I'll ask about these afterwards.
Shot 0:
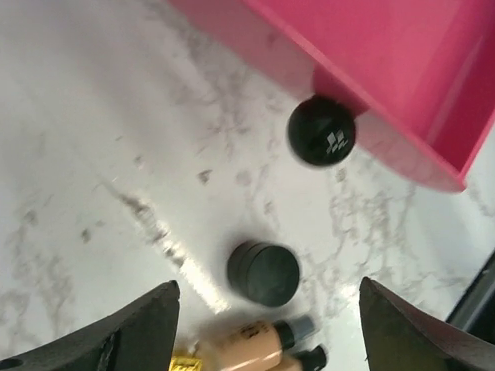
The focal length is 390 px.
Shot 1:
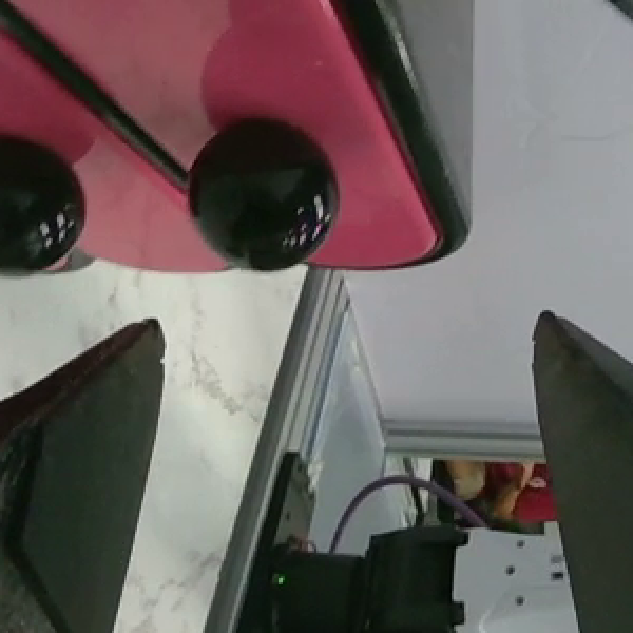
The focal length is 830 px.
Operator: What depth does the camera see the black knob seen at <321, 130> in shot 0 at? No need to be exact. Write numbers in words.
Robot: sixteen centimetres
